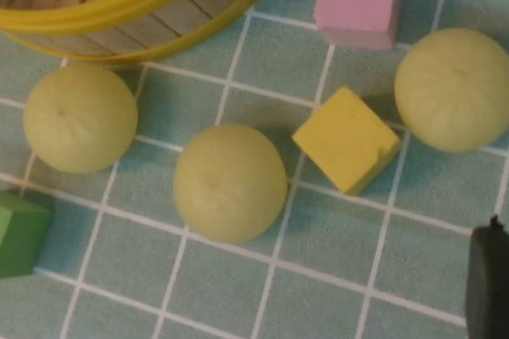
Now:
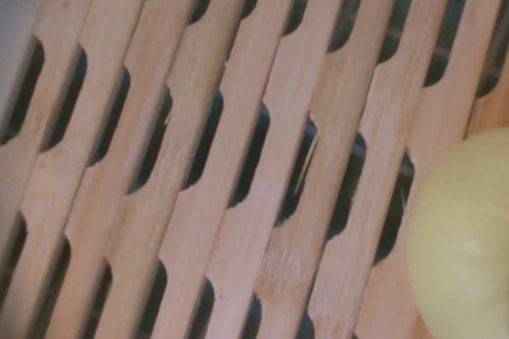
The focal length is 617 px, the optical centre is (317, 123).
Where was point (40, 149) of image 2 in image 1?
out of view
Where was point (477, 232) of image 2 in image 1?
out of view
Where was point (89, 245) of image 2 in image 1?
out of view
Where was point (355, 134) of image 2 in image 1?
out of view
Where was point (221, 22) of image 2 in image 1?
out of view
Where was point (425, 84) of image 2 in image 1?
out of view
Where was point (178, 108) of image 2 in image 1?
out of view
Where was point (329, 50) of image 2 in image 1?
out of view
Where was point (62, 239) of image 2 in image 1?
out of view
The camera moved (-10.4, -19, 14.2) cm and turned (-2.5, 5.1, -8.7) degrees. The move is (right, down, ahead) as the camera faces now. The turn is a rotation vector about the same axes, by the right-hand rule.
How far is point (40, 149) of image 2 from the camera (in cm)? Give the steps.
Same point in image 1: out of view, so can't triangulate
Depth: about 17.7 cm
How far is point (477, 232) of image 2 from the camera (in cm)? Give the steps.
Same point in image 1: out of view, so can't triangulate
Depth: about 12.9 cm
